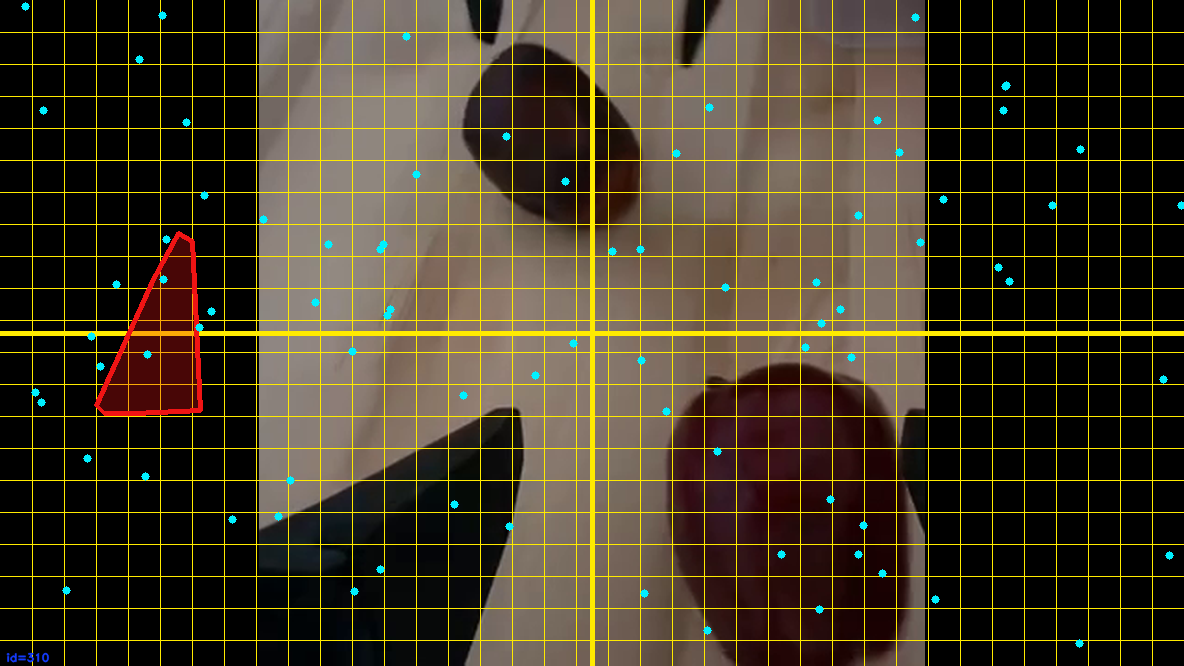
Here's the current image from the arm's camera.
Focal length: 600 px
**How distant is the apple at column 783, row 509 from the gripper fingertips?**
62 millimeters

